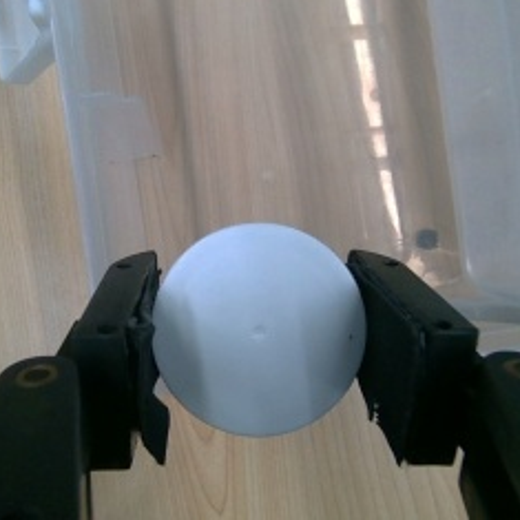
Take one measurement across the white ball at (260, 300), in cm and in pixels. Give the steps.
Real size ≈ 3.9 cm
Opposite edges: (260, 224), (260, 437)
Apparent size = 437 - 224 = 213 px
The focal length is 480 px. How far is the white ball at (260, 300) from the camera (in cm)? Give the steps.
Distance = focal length × real size / apparent size = 480 × 3.9 / 213 = 8.8 cm
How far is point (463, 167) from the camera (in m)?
0.254
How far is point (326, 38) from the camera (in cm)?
25.0
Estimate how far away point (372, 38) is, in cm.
25.1
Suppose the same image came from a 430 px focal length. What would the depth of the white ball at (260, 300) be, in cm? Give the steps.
Distance = focal length × real size / apparent size = 430 × 3.9 / 213 = 7.9 cm
